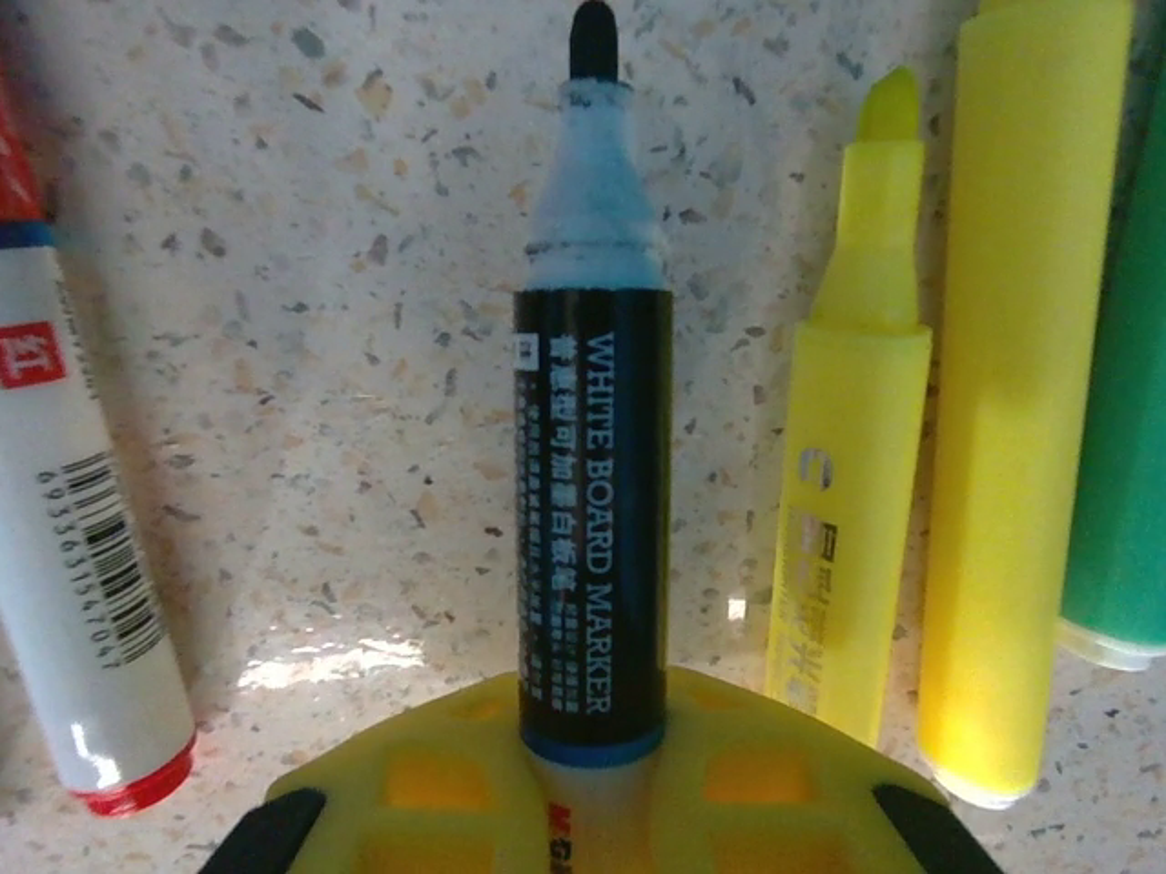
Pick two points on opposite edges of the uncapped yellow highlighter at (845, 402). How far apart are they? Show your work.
True size ≈ 1.5 cm
Edges: (789, 396), (923, 412)
Size in the image = √((923 - 789)² + (412 - 396)²) = 135 px
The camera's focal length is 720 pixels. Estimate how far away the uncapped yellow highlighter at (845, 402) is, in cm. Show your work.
Depth = focal length · true size / size in the image = 720 · 1.5 / 135 = 8.0 cm
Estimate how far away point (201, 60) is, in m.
0.076
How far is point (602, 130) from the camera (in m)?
0.061
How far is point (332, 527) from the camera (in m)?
0.093
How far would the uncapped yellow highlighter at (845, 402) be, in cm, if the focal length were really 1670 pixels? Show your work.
Depth = focal length · true size / size in the image = 1670 · 1.5 / 135 = 18.6 cm
